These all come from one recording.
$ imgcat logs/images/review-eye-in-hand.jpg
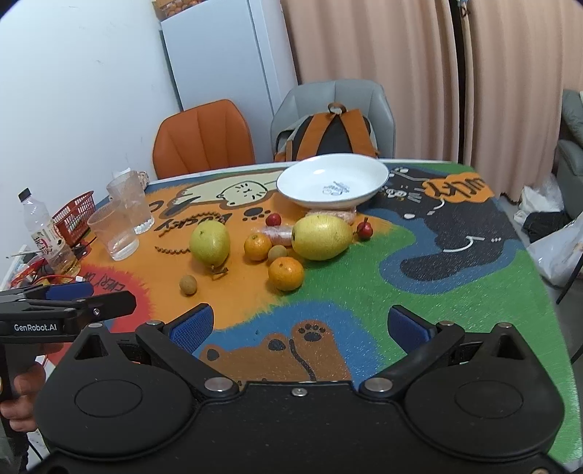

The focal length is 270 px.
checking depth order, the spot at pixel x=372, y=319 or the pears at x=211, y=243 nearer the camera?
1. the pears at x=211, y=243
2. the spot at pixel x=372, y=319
2
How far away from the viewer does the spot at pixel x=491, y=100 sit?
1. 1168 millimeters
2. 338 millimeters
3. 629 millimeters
1
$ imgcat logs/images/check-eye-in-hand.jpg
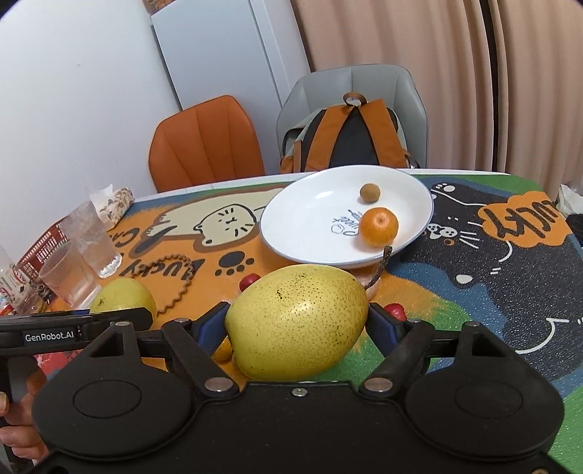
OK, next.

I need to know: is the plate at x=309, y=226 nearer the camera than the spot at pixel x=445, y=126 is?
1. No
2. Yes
2
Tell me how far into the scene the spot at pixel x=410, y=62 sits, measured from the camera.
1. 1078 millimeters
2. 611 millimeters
1
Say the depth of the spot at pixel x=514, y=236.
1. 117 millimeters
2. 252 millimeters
2
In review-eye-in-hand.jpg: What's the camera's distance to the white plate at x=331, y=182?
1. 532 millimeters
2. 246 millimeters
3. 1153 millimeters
1
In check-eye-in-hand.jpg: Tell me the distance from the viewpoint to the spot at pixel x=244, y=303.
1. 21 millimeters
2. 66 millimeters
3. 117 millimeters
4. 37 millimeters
3
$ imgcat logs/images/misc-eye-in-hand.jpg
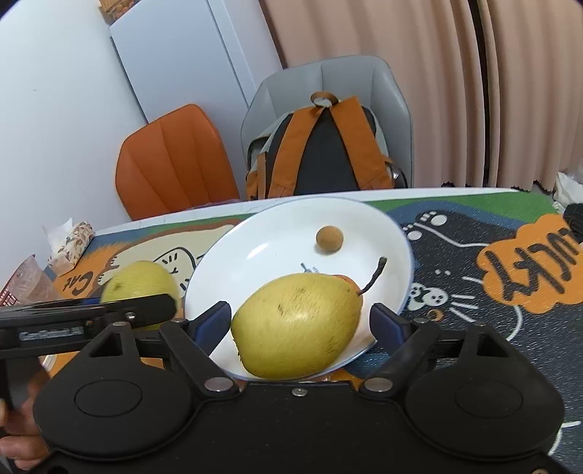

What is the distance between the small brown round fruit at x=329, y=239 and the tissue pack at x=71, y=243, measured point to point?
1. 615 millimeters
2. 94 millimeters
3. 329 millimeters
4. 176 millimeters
1
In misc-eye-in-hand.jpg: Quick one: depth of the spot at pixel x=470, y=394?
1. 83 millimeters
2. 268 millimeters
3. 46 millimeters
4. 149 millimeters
3
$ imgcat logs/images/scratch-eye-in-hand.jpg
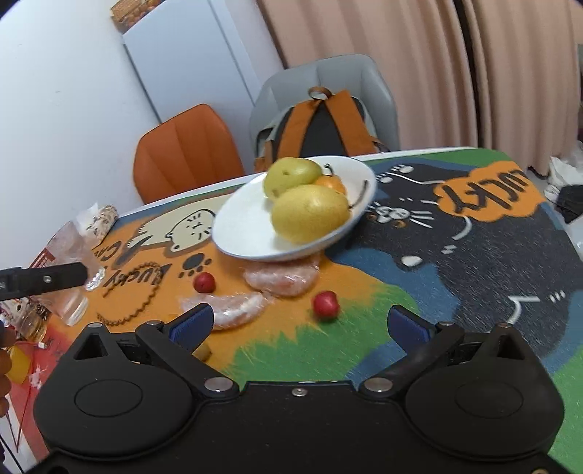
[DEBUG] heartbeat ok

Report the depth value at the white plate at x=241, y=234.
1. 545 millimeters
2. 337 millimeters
2
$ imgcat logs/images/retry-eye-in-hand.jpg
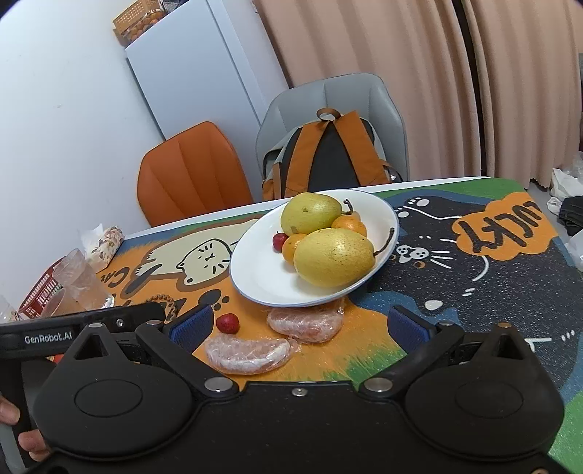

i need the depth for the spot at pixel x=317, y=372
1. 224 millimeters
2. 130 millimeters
1
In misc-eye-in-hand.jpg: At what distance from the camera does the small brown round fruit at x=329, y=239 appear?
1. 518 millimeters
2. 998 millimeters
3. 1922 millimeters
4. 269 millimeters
4
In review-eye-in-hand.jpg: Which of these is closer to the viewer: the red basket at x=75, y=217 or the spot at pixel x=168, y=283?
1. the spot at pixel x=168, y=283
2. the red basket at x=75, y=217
1
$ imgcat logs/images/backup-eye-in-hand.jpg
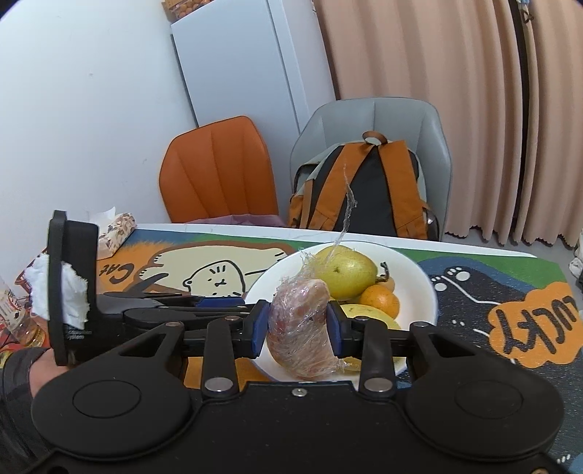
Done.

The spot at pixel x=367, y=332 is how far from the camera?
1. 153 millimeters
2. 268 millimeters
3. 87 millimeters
3
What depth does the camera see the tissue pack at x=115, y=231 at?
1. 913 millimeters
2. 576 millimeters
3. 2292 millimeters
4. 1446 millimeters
2
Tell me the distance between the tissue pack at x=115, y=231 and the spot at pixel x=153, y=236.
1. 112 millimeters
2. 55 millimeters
1
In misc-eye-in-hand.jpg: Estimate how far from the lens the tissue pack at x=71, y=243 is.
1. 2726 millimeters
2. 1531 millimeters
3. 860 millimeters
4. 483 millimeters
4
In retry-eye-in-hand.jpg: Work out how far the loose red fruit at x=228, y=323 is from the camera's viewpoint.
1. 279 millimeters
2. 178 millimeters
1
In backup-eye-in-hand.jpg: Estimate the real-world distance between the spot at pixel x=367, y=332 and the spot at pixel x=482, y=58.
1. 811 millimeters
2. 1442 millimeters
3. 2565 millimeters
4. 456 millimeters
2
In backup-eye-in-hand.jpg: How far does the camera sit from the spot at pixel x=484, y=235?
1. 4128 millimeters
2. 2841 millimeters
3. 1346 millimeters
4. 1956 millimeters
3
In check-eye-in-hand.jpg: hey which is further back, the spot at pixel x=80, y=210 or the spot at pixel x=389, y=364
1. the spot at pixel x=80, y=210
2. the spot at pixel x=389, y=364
1
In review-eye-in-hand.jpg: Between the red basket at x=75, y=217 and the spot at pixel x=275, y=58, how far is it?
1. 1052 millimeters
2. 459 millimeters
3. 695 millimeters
1
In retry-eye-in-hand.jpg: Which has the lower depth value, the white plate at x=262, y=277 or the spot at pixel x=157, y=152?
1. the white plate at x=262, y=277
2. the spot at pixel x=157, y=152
1
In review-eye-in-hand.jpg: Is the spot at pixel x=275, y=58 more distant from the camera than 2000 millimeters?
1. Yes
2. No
2
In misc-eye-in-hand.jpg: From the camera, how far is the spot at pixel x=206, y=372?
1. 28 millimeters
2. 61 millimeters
2
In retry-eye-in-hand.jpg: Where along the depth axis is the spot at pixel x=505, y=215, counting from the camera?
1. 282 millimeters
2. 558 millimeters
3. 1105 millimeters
1
